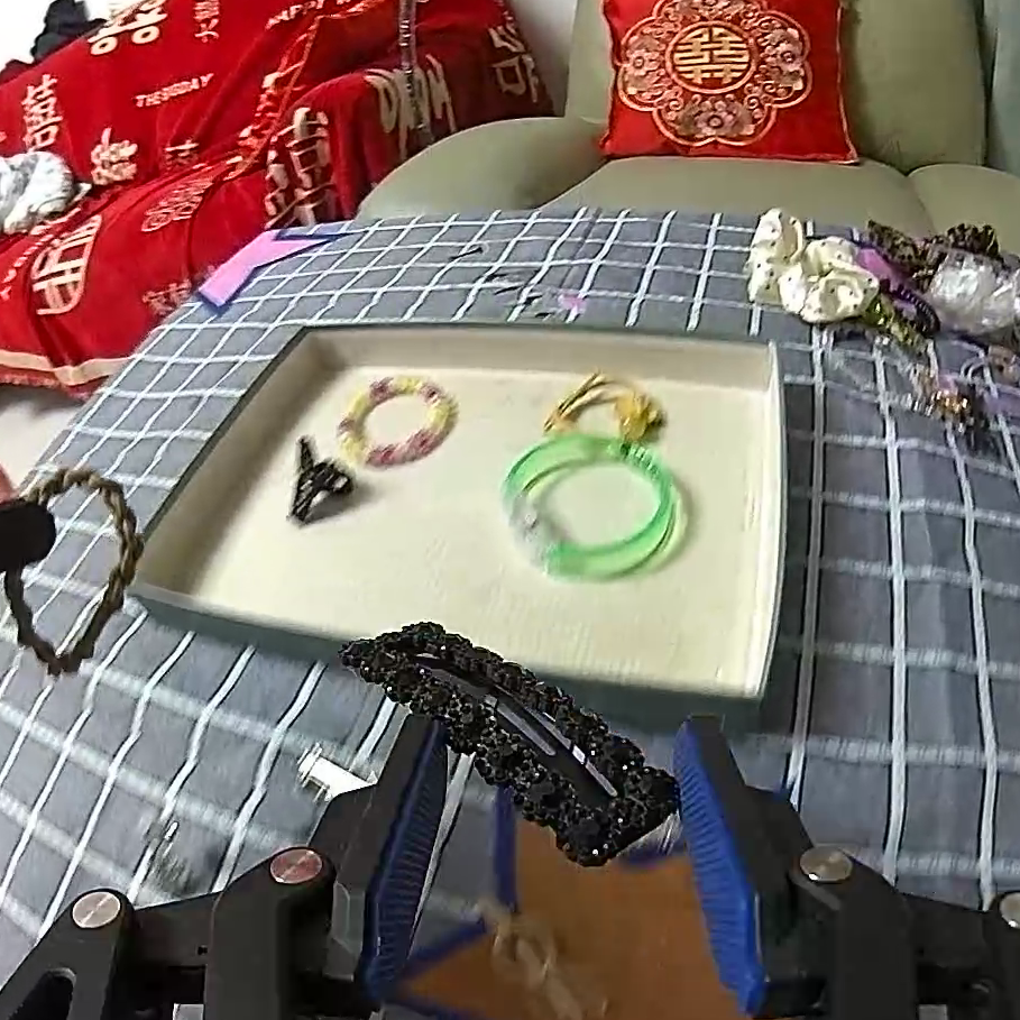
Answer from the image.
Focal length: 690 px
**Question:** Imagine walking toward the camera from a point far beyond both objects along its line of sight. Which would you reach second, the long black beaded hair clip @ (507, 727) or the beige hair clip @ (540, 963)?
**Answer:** The long black beaded hair clip

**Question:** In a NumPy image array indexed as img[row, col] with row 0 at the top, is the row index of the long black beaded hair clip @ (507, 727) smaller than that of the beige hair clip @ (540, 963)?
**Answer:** Yes

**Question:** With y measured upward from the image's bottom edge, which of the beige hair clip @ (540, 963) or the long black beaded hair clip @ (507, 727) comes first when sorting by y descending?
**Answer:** The long black beaded hair clip

